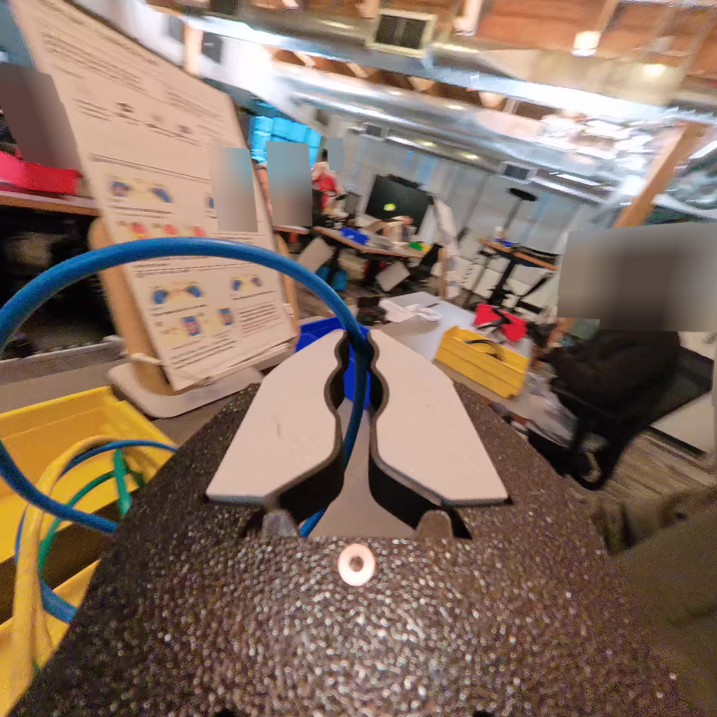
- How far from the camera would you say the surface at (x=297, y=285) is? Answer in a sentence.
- I'd say 12.1ft.
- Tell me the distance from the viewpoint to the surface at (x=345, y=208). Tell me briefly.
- Close to 15.5ft.
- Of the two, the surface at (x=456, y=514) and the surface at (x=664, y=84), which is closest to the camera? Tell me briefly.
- The surface at (x=456, y=514), it seems.
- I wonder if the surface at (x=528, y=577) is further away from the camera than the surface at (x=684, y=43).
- Nope.
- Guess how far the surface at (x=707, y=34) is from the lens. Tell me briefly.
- 8.7ft.
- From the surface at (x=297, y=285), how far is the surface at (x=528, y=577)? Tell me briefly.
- Somewhere around 12.6ft.
